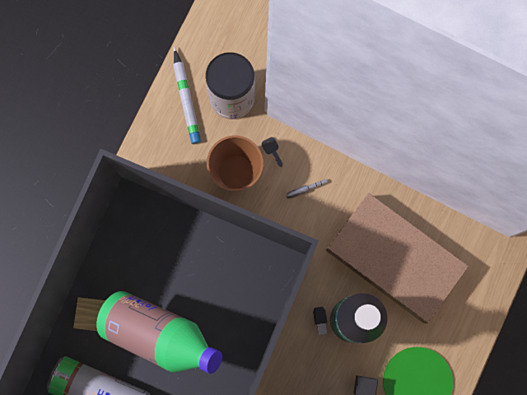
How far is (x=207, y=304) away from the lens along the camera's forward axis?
1.345 meters

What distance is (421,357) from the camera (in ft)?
4.383

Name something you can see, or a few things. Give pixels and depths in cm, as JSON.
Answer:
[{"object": "bottle", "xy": [359, 318], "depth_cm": 115.5}]

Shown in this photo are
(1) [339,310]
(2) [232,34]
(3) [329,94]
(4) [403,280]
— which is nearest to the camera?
(3) [329,94]

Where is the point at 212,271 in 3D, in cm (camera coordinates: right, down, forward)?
(-7.3, 10.6, 135.2)

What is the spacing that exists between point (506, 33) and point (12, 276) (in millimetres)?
1583

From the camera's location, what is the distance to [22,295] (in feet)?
7.009

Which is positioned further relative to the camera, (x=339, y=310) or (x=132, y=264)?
(x=132, y=264)

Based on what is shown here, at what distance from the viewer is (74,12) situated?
7.327 ft

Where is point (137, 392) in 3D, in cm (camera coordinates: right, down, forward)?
(-17.1, 26.4, 128.5)

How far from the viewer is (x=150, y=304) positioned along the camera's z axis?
1235 mm

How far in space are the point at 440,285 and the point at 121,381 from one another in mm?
457

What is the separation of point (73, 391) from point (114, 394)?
54 mm

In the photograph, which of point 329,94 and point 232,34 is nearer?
point 329,94

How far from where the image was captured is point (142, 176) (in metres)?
1.252

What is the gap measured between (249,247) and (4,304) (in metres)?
0.972

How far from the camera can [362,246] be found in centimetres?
132.5

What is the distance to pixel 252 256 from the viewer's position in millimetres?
1356
